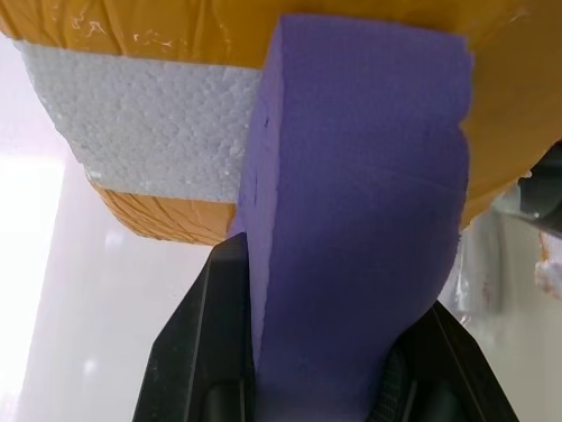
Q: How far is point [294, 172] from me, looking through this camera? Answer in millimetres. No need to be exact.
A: About 55 mm.
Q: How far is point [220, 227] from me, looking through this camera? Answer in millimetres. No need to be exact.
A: About 120 mm.
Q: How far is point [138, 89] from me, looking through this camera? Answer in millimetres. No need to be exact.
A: About 75 mm.
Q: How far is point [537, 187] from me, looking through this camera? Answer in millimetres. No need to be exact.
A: About 190 mm.
